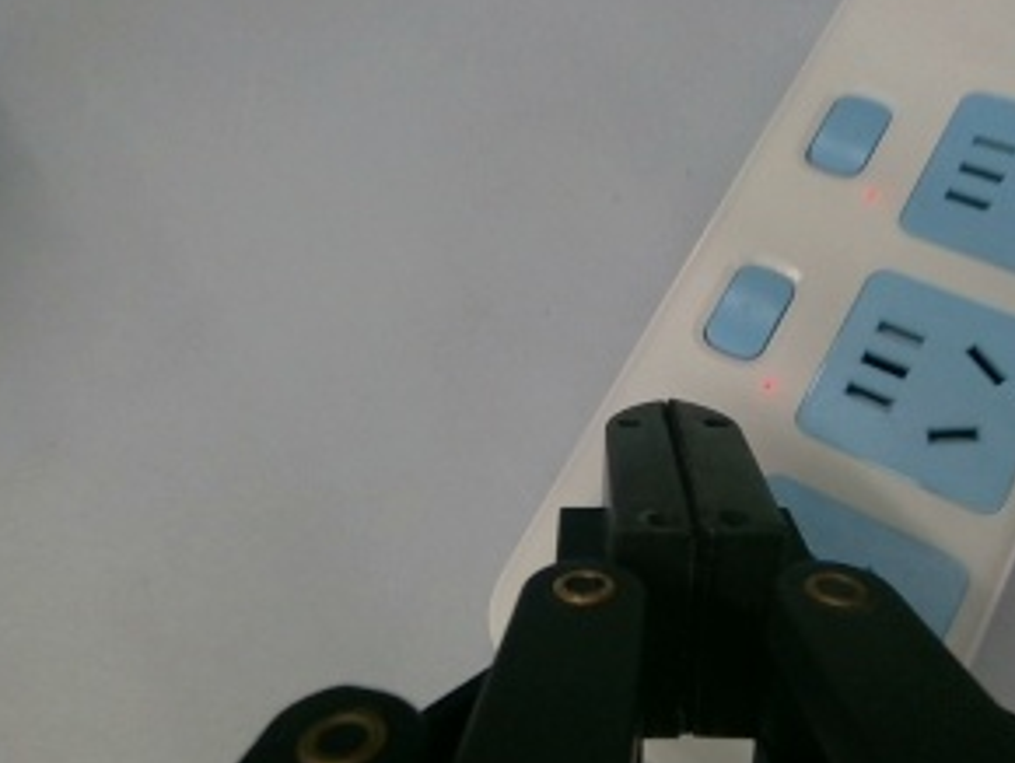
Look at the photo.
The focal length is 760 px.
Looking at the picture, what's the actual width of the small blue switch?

0.01 meters.

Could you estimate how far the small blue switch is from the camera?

0.14 meters.

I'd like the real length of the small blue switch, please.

0.02 meters.

